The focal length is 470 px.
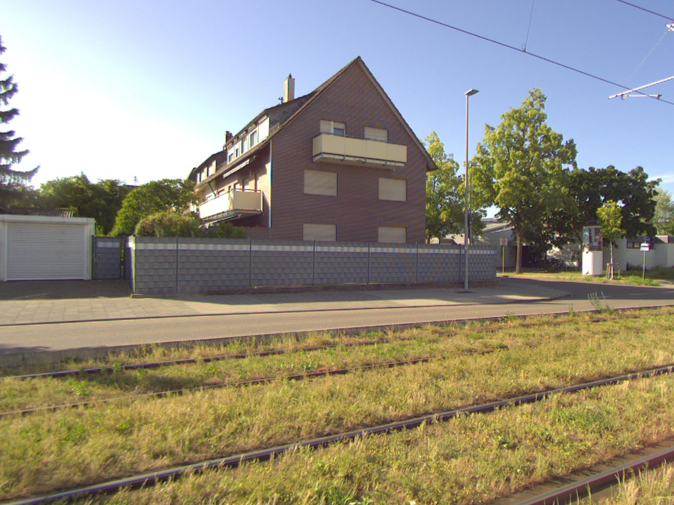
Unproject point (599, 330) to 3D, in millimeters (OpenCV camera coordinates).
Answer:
(5367, 1529, 9588)

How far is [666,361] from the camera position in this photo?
6.89m

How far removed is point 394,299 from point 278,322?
6389 mm

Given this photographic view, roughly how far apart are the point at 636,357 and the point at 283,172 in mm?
19946

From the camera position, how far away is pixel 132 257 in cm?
1526

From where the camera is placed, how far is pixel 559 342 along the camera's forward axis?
776cm

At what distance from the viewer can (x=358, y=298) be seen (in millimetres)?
15945

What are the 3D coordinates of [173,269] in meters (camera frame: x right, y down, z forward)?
(-5.44, 0.55, 15.94)

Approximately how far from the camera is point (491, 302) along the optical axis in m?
16.3

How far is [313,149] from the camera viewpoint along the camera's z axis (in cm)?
2481

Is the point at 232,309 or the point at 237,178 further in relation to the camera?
the point at 237,178

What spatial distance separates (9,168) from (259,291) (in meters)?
25.1

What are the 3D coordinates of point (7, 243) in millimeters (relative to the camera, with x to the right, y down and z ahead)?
(-11684, -296, 17133)

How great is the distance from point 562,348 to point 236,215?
20.8 meters

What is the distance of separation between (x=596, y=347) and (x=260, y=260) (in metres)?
12.1

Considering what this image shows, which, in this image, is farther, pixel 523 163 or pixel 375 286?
pixel 523 163

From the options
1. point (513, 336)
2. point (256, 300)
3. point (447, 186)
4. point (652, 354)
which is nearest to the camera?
point (652, 354)

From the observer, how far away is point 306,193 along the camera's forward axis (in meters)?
25.2

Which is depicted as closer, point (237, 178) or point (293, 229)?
point (293, 229)

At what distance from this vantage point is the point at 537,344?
24.9 feet

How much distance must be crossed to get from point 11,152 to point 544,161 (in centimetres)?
4167

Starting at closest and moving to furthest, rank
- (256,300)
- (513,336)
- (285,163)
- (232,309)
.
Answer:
(513,336), (232,309), (256,300), (285,163)

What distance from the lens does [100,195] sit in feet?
164
